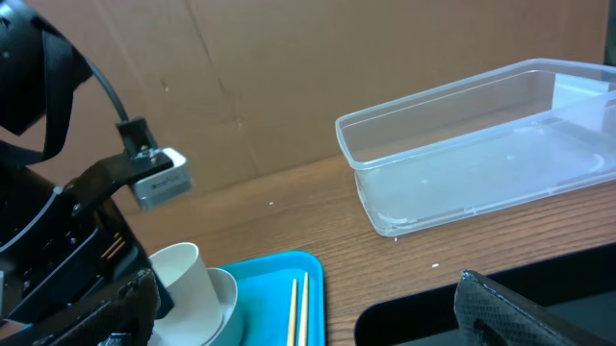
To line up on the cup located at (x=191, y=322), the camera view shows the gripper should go down.
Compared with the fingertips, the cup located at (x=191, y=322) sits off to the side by 104 mm left.
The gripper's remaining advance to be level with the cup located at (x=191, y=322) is 126 mm.
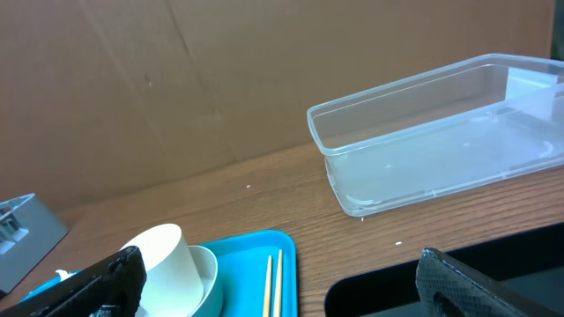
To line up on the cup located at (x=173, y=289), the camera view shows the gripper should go down.
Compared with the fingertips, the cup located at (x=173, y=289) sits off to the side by 105 mm left.
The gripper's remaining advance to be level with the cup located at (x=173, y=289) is 128 mm.
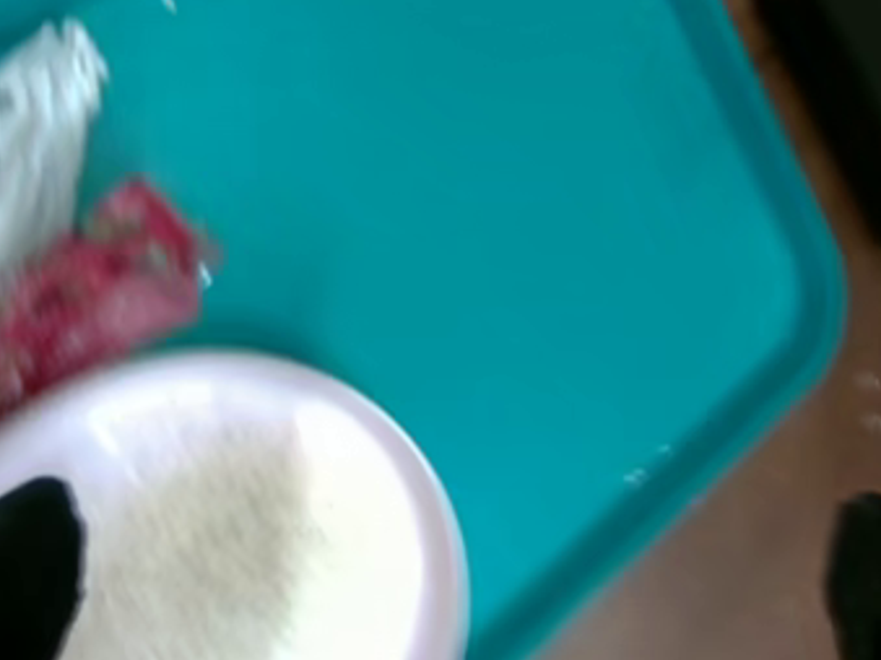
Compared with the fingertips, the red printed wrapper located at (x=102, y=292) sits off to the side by 107 mm left.
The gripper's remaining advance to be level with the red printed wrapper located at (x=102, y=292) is 147 mm.
